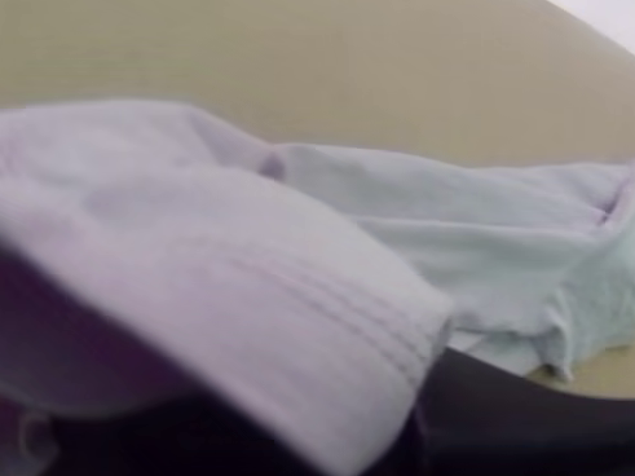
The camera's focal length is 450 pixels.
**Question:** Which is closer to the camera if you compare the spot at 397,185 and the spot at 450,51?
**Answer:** The spot at 397,185.

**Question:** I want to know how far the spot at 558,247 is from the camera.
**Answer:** 289 mm.

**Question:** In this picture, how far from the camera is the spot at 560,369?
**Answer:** 290 mm.

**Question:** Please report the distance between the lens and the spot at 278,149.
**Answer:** 261 mm.

